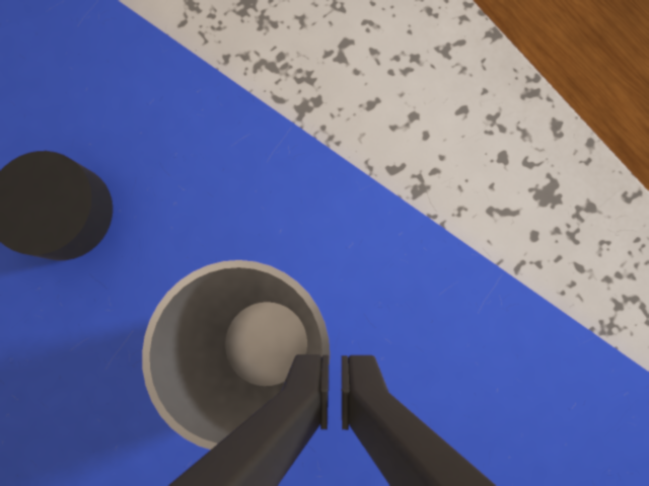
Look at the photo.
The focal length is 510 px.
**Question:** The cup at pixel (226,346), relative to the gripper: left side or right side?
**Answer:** left

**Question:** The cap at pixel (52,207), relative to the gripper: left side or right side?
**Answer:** left

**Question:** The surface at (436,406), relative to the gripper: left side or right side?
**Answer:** right

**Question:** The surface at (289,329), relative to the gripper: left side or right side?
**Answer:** left

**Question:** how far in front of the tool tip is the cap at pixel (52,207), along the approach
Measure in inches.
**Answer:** 5.7 inches

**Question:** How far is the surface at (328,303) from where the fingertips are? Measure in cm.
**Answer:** 15.4 centimetres

